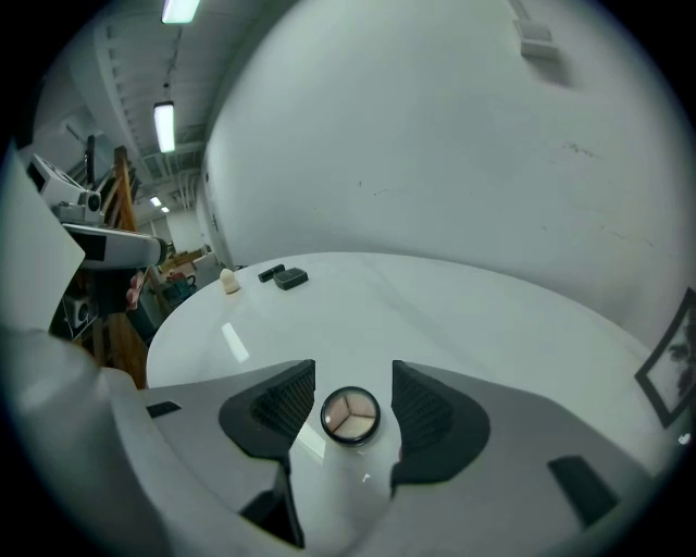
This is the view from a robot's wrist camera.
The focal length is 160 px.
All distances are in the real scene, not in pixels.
Point (298, 280) lies at a distance from point (272, 252) of about 36 inches.
The z-distance from the camera to point (298, 286) is 14 inches.
Point (259, 251) sits 52 inches from the camera.
